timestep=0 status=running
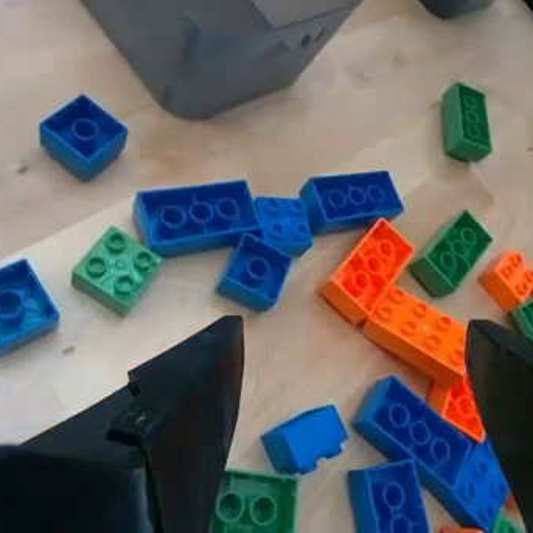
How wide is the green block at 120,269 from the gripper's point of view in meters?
Approximately 0.032 m

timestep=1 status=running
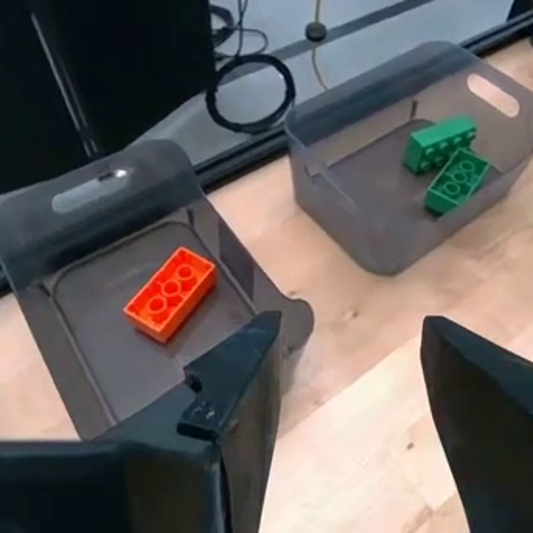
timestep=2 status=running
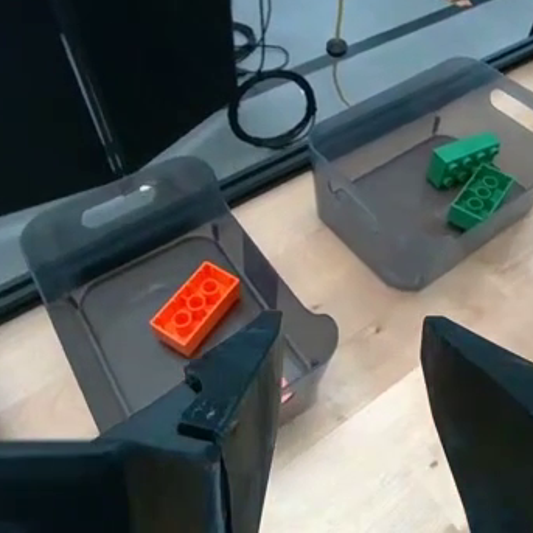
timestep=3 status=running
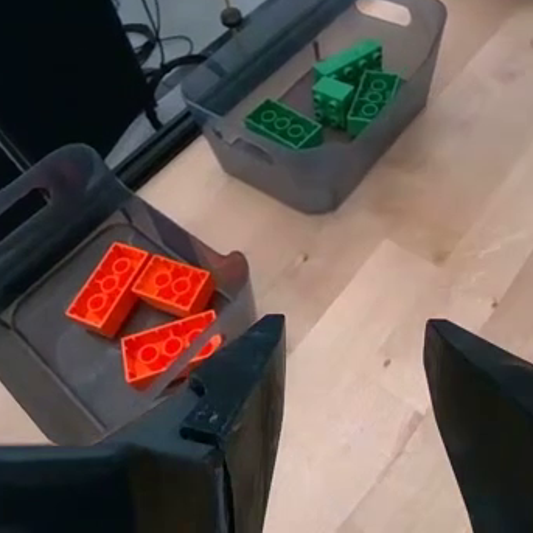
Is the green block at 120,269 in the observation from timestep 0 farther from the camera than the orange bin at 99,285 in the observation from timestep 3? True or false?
False

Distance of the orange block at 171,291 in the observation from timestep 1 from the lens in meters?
Approximately 0.364 m

